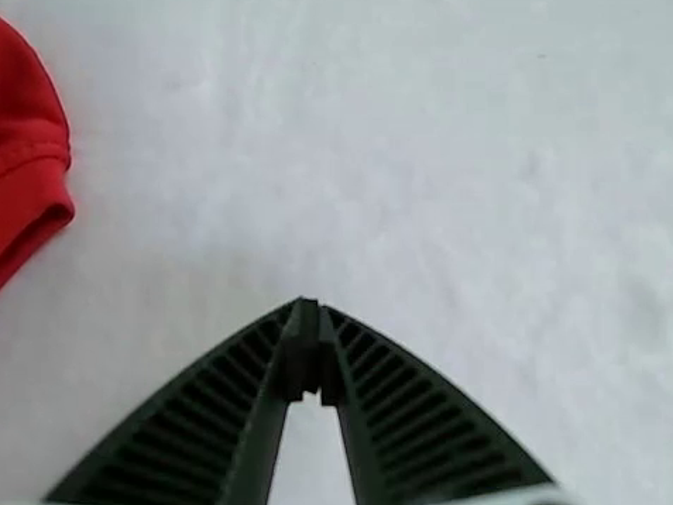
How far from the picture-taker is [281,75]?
6.99 inches

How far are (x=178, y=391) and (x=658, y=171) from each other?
5.16 inches

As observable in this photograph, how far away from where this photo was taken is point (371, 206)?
167 mm

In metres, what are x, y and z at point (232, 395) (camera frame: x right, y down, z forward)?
(-0.017, 0.023, 0.102)

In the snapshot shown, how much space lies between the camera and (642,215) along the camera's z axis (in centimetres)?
16.1

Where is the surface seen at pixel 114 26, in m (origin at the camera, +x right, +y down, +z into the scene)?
(-0.064, -0.066, 0.185)

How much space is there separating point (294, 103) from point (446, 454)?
0.12 m

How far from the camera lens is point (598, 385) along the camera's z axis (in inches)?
6.00

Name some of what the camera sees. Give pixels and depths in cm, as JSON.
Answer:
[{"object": "white table", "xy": [463, 100], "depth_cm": 17.2}]

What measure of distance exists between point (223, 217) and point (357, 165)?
0.04 m

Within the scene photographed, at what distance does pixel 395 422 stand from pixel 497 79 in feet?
0.37

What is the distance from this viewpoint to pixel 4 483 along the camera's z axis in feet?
0.52

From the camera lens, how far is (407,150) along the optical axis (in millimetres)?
170

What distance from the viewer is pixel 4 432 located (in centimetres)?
16.0

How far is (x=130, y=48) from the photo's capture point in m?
0.18
